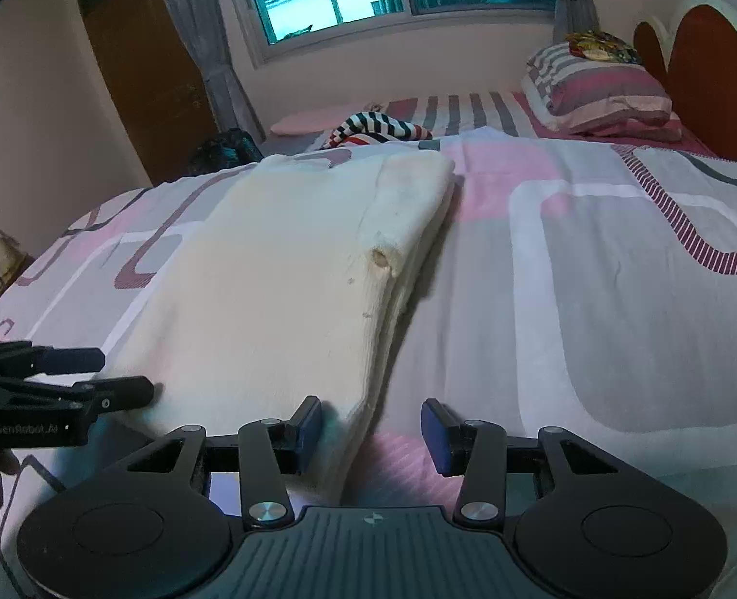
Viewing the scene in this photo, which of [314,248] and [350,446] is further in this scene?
[314,248]

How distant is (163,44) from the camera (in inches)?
60.34

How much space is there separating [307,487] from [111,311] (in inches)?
11.65

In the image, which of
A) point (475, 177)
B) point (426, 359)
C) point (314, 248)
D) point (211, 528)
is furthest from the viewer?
point (475, 177)

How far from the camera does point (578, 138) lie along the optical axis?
3.129 feet

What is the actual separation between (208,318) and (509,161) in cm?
30.4

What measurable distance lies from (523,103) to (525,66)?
0.325 m

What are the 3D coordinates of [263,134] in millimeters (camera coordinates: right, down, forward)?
(-616, -979, 1913)

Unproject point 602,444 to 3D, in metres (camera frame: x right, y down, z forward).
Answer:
(0.101, 0.061, 0.122)

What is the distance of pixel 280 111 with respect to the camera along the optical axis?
1.836 metres

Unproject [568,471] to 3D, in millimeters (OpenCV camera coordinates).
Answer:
(43, 36, 62)

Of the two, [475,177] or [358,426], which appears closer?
[358,426]

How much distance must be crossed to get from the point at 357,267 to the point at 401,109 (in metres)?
1.590

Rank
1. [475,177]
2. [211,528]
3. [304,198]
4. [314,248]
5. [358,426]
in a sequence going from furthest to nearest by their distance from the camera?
1. [475,177]
2. [304,198]
3. [314,248]
4. [358,426]
5. [211,528]

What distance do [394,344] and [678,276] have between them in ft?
0.639

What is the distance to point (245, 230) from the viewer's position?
9.89 inches

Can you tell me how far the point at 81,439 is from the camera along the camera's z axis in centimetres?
12.3

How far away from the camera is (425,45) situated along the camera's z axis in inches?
57.44

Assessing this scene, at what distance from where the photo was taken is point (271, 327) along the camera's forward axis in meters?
0.178

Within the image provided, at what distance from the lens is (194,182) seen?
0.524 metres

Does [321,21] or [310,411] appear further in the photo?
[321,21]

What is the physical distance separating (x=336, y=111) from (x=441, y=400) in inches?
71.63

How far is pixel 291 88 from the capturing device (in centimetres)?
173.6
